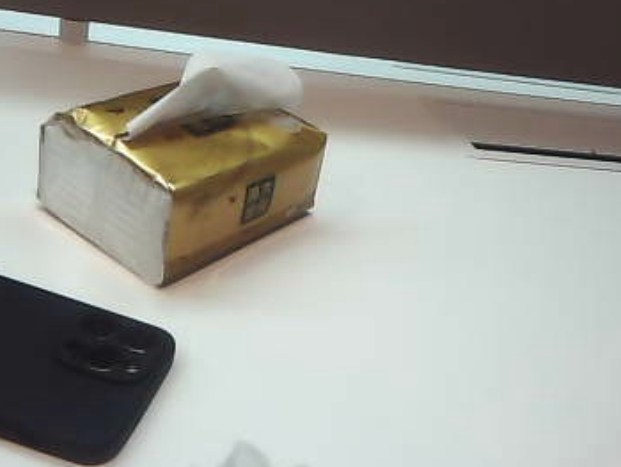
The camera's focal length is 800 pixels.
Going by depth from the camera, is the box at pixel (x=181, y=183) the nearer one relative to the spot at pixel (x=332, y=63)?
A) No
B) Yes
B
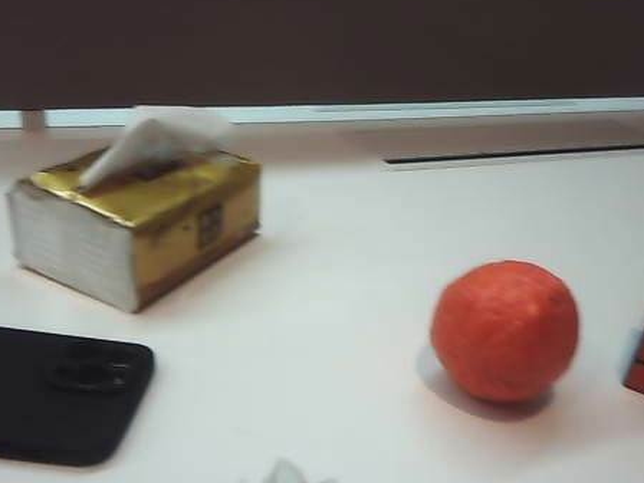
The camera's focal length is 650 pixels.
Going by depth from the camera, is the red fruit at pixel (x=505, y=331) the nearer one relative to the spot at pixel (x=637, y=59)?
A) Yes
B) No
A
